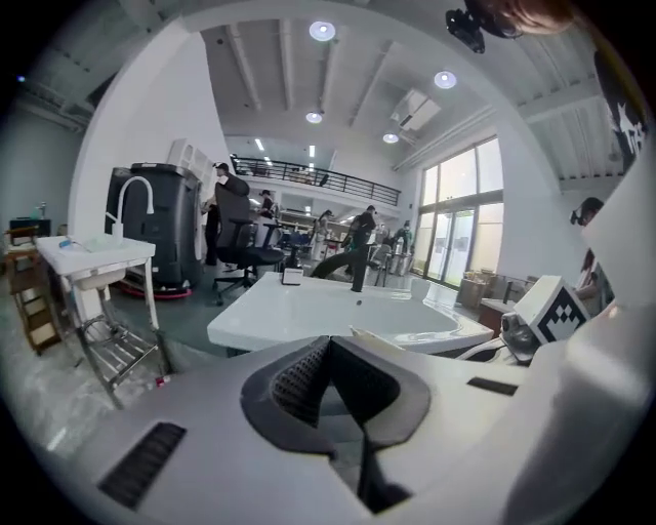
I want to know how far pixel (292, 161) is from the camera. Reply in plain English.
From where the picture was taken, pixel (292, 161) is about 5.9 metres away.

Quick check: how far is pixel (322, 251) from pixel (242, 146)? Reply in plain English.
distance from pixel (322, 251) to pixel (242, 146) is roughly 5.9 metres

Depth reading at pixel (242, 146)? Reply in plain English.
Pixel (242, 146) is at a depth of 5.3 metres.

